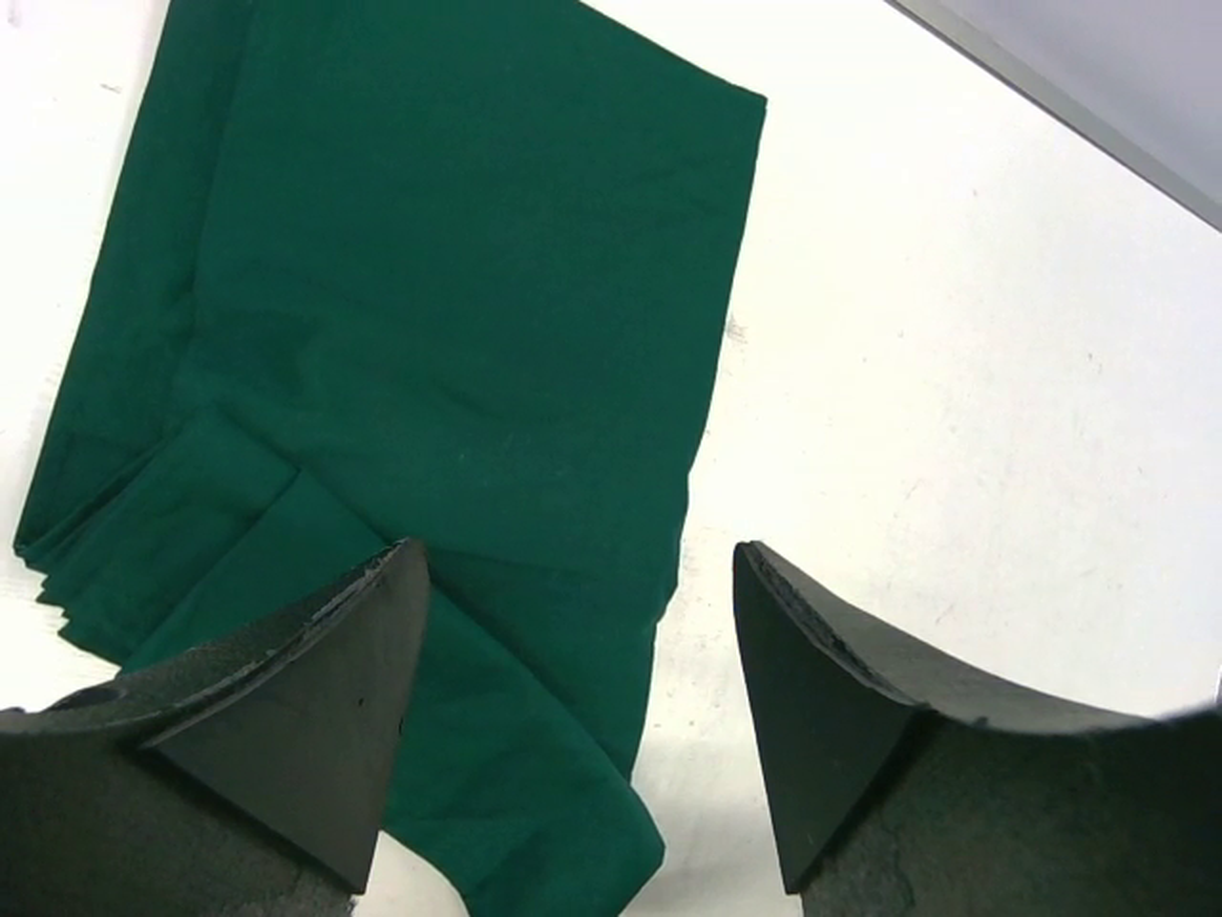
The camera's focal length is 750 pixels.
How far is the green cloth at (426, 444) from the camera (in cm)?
37.6
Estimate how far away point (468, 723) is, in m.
0.40
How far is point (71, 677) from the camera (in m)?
0.33
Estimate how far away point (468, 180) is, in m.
0.40
